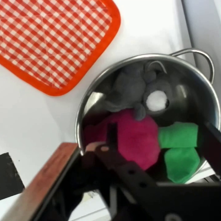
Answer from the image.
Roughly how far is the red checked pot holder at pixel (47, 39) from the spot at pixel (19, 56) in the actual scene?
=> 3.0 cm
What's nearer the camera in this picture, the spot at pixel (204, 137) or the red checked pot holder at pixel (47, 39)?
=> the spot at pixel (204, 137)
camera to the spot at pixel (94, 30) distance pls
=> 21.5 cm
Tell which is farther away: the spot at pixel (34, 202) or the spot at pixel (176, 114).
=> the spot at pixel (176, 114)
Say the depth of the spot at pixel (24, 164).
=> 24.6 cm
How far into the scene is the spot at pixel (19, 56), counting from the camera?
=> 21.4 cm
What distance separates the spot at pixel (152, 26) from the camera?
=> 22.1 cm
